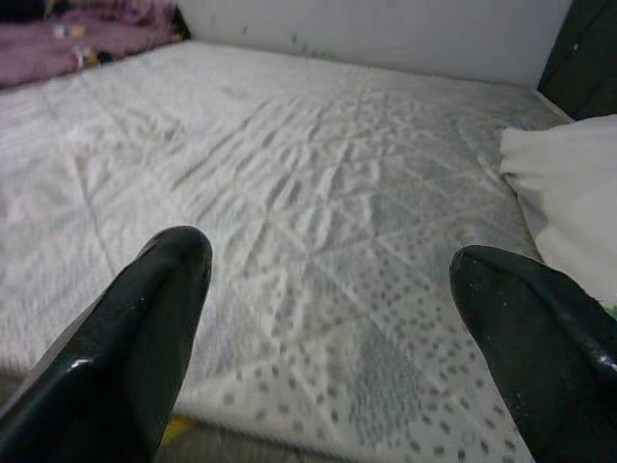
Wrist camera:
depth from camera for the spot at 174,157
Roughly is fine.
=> 620mm
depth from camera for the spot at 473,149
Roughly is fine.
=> 793mm
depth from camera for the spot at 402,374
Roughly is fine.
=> 328mm
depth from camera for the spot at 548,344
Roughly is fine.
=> 67mm
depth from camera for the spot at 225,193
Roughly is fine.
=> 542mm
